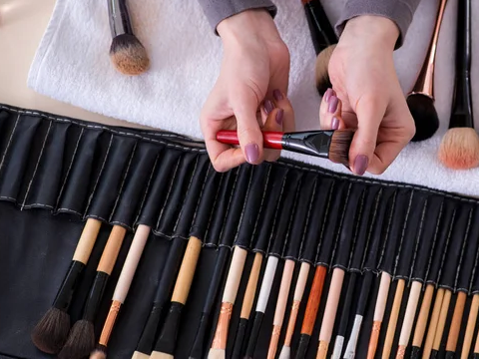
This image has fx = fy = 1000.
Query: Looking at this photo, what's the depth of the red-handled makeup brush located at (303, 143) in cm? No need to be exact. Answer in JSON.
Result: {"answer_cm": 75}
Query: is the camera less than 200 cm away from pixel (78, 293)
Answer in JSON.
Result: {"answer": true}
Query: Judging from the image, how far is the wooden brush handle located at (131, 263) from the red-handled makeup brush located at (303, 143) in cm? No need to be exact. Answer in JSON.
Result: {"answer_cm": 20}
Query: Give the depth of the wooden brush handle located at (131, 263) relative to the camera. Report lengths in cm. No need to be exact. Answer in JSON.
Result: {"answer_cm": 85}
